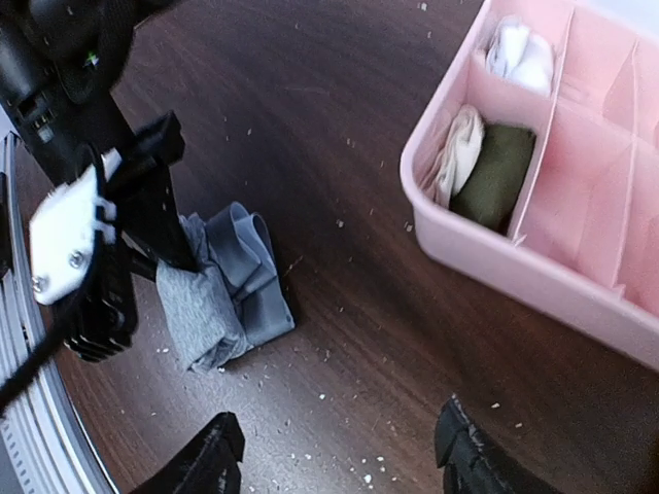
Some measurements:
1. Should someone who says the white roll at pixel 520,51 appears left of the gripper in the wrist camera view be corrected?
yes
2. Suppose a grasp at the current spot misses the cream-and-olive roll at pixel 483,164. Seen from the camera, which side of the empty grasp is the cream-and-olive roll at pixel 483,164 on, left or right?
right
